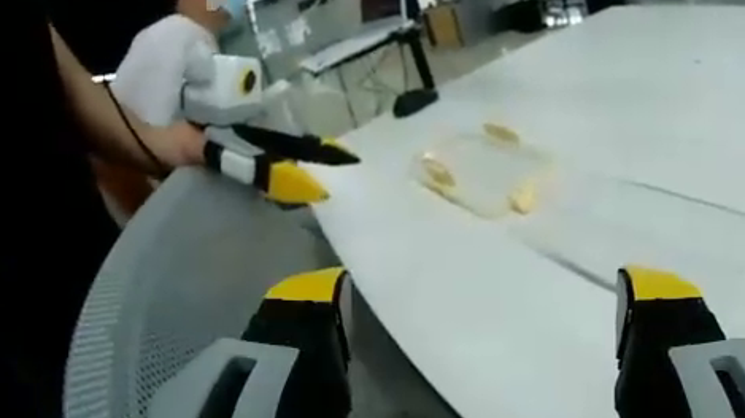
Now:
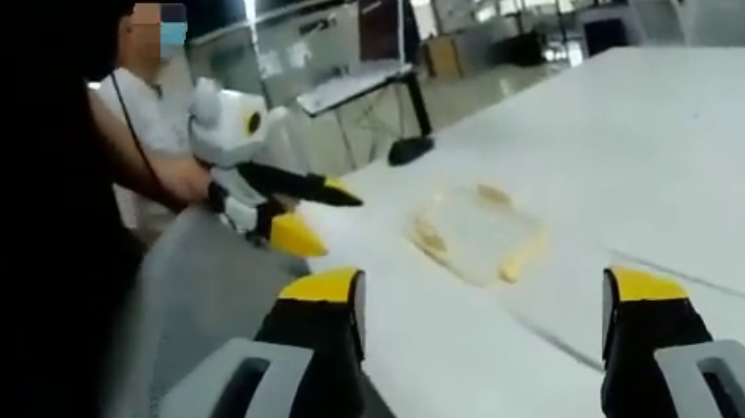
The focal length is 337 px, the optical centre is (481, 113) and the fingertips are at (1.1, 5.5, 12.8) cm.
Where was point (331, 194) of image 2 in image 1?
[330, 153]
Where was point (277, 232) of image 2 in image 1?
[276, 181]
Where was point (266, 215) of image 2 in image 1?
[264, 166]
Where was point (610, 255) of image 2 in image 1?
[620, 185]
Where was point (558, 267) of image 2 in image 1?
[569, 197]
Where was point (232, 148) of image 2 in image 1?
[228, 107]
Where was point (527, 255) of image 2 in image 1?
[538, 188]
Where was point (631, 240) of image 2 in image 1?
[640, 172]
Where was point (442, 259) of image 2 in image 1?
[451, 196]
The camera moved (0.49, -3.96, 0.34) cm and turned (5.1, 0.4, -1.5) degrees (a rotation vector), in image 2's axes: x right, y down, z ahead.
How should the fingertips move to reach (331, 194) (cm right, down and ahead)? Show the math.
In image 1: (330, 153)
Lens distortion: too large to triangulate
Depth by eye ≈ 32.9 cm
Right of the camera ≈ -16.1 cm
Down from the camera ≈ 8.7 cm
Offset = (right, down, depth) - fingertips = (-16.1, 8.7, 32.9) - (1.1, 5.5, 12.8) = (-17.2, 3.2, 20.1) cm
Between the fingers? no
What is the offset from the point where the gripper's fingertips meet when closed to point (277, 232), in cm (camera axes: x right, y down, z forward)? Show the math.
In image 1: (276, 181)
Lens distortion: too large to triangulate
Depth by eye ≈ 22.4 cm
Right of the camera ≈ -16.5 cm
Down from the camera ≈ 9.6 cm
Offset = (right, down, depth) - fingertips = (-16.5, 9.6, 22.4) - (1.1, 5.5, 12.8) = (-17.6, 4.1, 9.6) cm
Between the fingers? no
